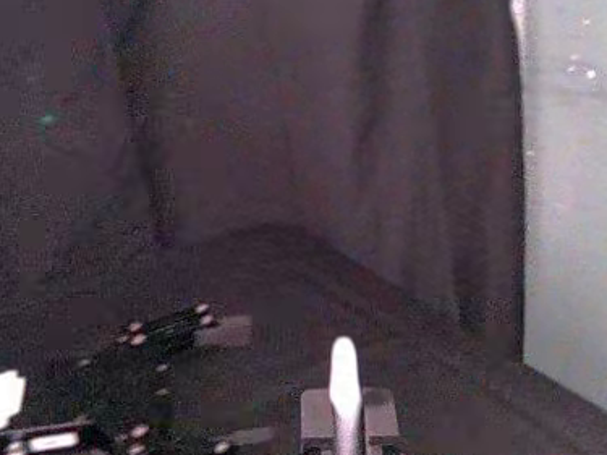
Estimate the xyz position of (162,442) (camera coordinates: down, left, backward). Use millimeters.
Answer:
(109, 72, -335)

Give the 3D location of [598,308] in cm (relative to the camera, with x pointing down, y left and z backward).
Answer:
(10.2, -37.7, -82.4)

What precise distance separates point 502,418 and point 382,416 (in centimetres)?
37.7

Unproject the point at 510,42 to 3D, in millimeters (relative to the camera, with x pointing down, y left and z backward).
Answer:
(-230, -258, -775)

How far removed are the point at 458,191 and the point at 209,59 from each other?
0.375 metres

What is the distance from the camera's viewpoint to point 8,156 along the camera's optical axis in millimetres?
704

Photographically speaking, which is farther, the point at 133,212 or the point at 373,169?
the point at 373,169

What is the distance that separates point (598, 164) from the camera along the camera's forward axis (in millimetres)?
760

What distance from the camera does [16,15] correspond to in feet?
2.138

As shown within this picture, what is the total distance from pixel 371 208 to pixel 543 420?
445 mm

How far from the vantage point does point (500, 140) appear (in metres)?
0.812

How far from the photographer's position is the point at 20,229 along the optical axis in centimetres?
73.9

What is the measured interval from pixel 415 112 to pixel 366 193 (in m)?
0.129

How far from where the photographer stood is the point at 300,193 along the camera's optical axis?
87.2 centimetres

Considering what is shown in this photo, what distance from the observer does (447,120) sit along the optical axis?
831mm

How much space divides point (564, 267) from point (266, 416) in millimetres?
509

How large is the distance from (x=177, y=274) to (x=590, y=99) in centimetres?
53.0

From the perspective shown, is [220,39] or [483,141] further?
[483,141]

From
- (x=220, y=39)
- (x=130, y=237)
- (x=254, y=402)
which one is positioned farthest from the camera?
(x=130, y=237)

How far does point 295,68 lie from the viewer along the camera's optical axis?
0.792m

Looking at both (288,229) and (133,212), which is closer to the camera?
(133,212)

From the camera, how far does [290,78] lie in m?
0.797

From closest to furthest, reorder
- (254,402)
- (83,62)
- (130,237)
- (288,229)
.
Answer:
1. (254,402)
2. (83,62)
3. (130,237)
4. (288,229)
